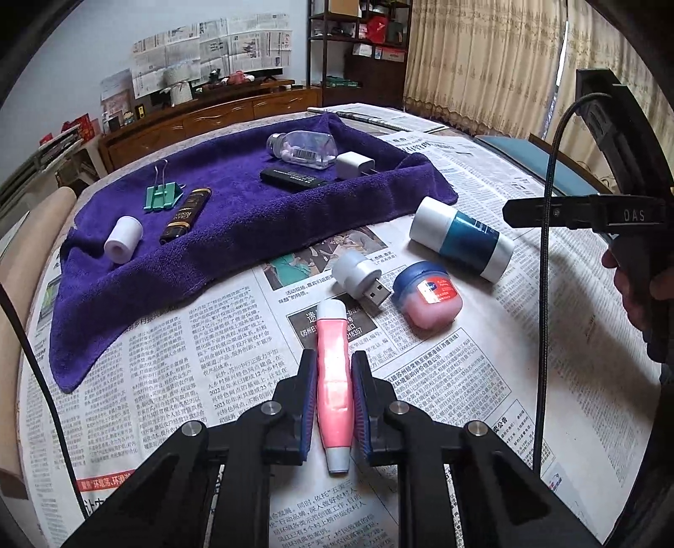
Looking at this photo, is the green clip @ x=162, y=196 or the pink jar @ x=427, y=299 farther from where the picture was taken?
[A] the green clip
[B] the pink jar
A
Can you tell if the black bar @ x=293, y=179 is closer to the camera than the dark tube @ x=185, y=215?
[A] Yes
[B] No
B
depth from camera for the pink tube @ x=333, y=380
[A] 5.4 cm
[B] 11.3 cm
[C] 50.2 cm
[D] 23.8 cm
B
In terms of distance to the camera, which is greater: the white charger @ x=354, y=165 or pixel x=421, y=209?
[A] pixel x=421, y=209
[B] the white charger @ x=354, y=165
B
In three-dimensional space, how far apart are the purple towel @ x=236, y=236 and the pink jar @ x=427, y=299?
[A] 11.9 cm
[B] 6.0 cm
A
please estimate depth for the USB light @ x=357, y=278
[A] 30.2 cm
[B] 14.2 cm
B
